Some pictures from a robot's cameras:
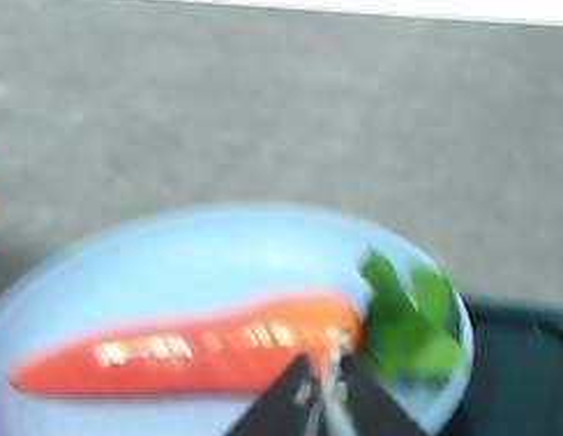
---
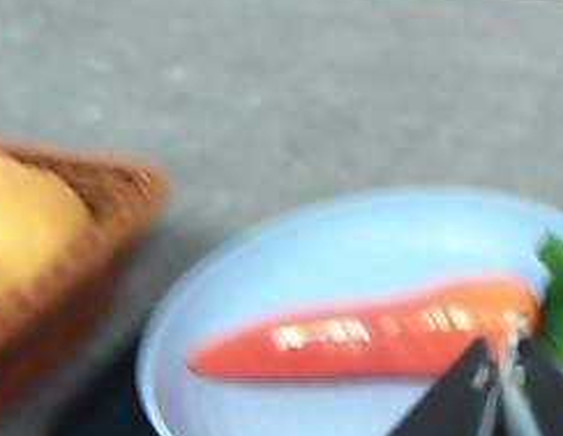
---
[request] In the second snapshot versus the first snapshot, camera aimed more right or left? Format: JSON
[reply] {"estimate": "left"}
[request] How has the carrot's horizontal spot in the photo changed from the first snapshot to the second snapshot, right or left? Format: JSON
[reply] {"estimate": "right"}
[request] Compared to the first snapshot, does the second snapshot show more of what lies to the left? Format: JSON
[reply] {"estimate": "yes"}
